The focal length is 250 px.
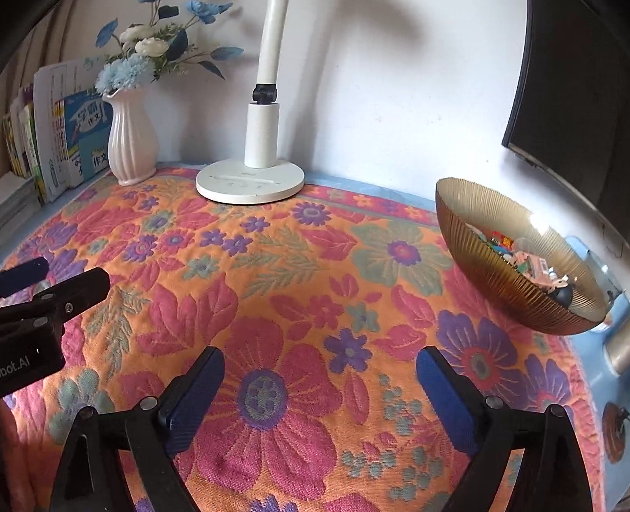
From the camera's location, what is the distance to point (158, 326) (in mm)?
150

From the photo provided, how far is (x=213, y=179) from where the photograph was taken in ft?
1.049

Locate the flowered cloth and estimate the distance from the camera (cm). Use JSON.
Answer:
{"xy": [299, 300], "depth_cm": 19.2}

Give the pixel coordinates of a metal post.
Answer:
(628, 337)

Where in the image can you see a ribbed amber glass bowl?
[517, 254]

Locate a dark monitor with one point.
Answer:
(583, 110)

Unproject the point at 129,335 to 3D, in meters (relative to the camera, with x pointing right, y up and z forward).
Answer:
(-0.132, -0.053, 0.138)

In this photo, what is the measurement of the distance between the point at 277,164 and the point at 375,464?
392mm

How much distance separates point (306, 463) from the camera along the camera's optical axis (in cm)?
9.8

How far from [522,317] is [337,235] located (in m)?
0.206

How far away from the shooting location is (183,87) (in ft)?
1.193

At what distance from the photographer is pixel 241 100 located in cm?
38.1

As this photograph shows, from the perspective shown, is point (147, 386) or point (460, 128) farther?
point (460, 128)

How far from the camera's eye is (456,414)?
0.059 m

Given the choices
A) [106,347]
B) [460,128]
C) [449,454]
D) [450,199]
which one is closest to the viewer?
[449,454]

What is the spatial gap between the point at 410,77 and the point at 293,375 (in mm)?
446

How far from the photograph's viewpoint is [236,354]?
0.147 m

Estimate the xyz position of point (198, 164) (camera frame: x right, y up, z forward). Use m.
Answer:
(-0.207, 0.166, 0.401)

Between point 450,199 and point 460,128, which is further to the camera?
point 460,128

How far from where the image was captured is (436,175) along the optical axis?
41.7 cm

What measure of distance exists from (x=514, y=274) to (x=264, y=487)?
21.1 cm
